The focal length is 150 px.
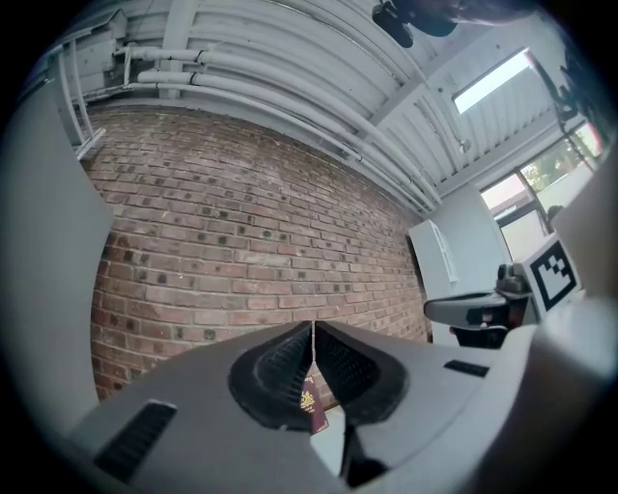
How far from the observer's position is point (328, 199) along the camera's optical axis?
0.968 metres

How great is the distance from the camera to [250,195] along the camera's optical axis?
0.662m

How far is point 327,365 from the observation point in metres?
0.086

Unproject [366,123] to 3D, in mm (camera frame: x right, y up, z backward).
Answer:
(442, 1006, -936)

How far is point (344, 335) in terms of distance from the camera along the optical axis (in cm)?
8.4

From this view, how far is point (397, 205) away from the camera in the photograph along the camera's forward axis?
1715 mm

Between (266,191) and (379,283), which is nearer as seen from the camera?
(266,191)

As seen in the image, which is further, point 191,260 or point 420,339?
point 420,339

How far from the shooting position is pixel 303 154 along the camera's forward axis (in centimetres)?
104.2

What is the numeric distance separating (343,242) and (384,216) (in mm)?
770

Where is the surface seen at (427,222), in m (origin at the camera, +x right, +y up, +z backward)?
(1.170, 0.246, -1.241)

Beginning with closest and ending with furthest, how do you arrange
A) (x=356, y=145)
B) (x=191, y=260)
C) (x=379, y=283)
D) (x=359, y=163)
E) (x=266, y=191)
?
(x=191, y=260) < (x=266, y=191) < (x=379, y=283) < (x=356, y=145) < (x=359, y=163)

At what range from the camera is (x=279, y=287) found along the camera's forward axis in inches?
22.67

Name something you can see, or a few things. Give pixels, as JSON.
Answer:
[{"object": "dark red book", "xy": [311, 410]}]

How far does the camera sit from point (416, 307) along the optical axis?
1.093m

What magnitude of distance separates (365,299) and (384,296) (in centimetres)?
20.9

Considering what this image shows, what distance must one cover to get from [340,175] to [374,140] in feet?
1.932

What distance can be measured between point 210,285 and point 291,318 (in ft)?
1.101
